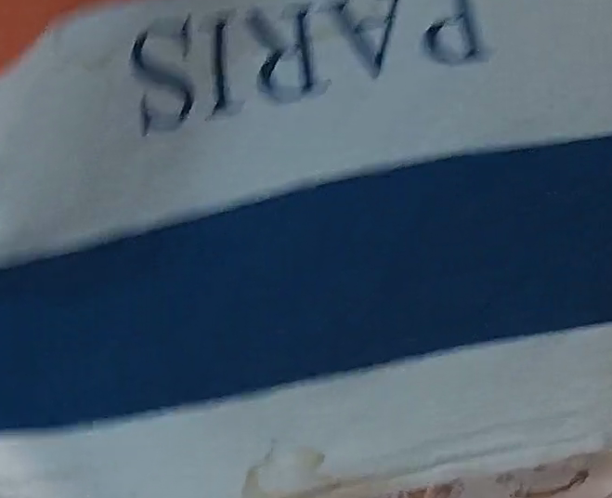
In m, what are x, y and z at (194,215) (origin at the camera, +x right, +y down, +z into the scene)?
(-0.037, -0.012, 0.189)

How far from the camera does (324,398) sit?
181mm

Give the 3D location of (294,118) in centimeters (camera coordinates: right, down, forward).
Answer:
(-0.4, -4.4, 19.0)

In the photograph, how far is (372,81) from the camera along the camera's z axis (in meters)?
0.19

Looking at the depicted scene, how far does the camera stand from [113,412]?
179 mm

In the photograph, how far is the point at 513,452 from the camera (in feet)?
0.57

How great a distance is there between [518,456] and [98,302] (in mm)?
152

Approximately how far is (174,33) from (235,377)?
11.5 centimetres

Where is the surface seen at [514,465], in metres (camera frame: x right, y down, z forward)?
(0.071, 0.072, 0.174)

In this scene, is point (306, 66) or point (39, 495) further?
point (306, 66)

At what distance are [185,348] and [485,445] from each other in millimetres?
106

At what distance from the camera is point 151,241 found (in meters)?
0.19

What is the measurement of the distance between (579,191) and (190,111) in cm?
13.0

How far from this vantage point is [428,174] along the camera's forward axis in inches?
7.21

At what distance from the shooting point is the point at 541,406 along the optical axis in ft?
0.57

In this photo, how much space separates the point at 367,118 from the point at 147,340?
4.06 inches

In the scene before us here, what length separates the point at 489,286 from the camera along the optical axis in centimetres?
17.9

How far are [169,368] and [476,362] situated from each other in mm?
102

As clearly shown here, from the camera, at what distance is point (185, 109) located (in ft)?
0.60
